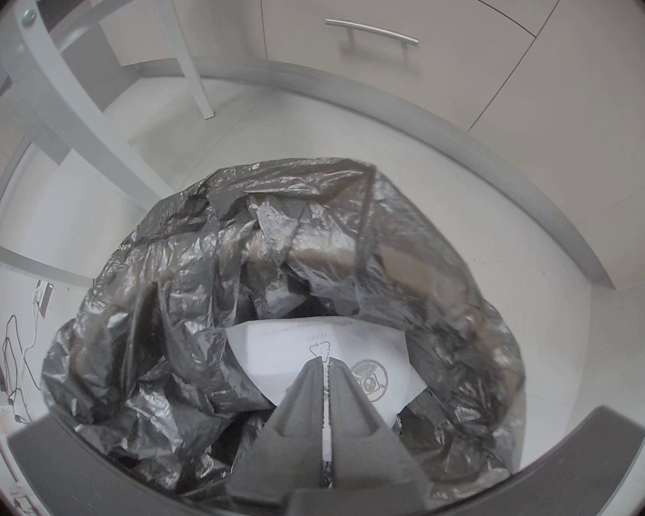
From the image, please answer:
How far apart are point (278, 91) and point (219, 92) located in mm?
184

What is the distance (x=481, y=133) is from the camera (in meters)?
0.276

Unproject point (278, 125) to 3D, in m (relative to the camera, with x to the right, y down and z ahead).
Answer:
(-0.101, -0.306, 0.400)

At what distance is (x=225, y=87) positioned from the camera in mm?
447

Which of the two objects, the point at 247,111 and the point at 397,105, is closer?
the point at 397,105

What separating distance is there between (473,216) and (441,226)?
107 mm

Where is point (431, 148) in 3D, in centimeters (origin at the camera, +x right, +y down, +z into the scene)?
(27.3, -27.5, 41.9)

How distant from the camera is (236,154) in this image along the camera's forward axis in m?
0.369

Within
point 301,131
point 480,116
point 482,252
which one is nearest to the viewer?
point 480,116

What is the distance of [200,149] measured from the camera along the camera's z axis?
369mm

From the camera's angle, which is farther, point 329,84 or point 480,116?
point 329,84

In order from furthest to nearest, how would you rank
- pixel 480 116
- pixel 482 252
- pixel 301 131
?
1. pixel 301 131
2. pixel 482 252
3. pixel 480 116

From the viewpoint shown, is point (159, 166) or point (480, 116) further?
point (159, 166)

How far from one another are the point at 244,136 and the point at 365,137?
27.6cm

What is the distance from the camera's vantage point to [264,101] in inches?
16.81

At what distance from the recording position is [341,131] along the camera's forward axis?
0.406 meters

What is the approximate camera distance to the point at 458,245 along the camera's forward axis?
347mm

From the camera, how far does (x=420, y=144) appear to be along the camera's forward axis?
417 millimetres

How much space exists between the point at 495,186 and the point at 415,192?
10.86 inches

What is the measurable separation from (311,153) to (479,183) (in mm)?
427

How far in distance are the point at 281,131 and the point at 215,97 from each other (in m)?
0.286

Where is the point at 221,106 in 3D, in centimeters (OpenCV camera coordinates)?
(-27.2, -41.0, 41.7)

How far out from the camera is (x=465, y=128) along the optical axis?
0.287 meters
